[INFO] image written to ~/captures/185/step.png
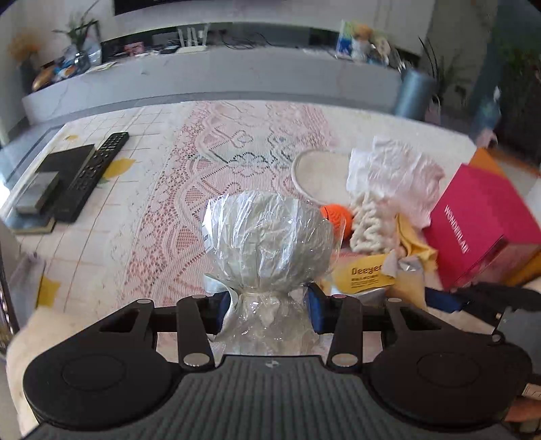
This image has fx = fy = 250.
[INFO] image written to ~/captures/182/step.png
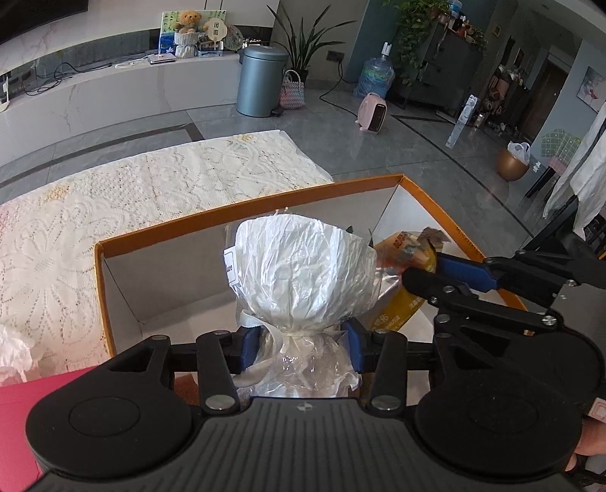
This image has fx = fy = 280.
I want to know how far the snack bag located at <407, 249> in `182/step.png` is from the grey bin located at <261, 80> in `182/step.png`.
Roughly 145.8 cm
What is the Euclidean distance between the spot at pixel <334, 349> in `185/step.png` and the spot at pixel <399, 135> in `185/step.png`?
Roughly 55.6 cm
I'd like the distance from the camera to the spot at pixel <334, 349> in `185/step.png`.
Roughly 6.6 cm
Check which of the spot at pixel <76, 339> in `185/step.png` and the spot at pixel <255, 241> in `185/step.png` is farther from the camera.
The spot at pixel <255, 241> in `185/step.png`
